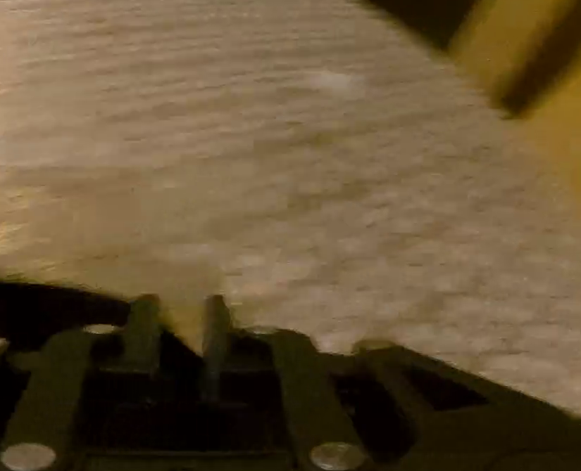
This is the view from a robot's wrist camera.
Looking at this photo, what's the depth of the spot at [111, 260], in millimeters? 240 millimeters from the camera.
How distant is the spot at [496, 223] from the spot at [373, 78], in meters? I'd say 0.152 meters.
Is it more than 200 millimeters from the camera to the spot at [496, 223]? Yes.
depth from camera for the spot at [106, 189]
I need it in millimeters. I'd estimate 260 millimeters.
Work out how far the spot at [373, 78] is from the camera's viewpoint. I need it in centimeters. Maybe 40.7 centimeters.
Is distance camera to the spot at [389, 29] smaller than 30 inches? Yes.
